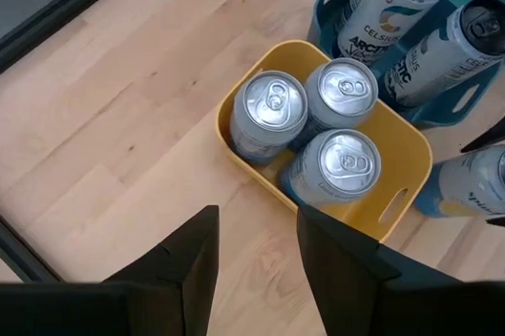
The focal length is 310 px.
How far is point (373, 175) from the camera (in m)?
0.257
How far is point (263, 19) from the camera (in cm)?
41.1
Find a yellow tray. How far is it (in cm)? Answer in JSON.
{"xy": [372, 215], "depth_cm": 34.9}
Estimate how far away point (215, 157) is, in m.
0.369
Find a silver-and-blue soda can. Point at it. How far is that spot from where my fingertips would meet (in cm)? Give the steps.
Where the fingertips would meet: at (263, 221), depth ≈ 11.0 cm
Silver-and-blue soda can: at (483, 182), depth ≈ 27.6 cm
Forward = object depth - fingertip depth = 27.6 - 11.0 = 16.6 cm
Right of the fingertips ≈ 21.4 cm
Down from the fingertips ≈ -0.5 cm
Straight-line distance = √(forward² + right² + down²) = √(16.6² + 21.4² + (-0.5)²) = 27.1 cm
